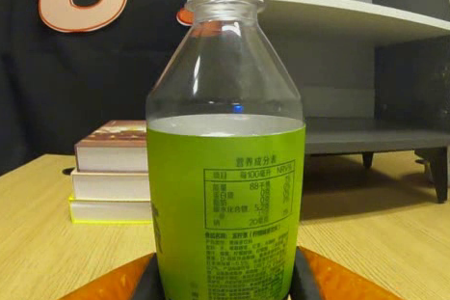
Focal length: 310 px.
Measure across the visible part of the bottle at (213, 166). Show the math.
Real size ≈ 5.4 cm
Edge pixels: (148, 166), (303, 166)
Size in pixels = 303 - 148 = 155 px
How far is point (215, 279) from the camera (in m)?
0.096
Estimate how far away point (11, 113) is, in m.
0.748
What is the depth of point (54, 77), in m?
0.737
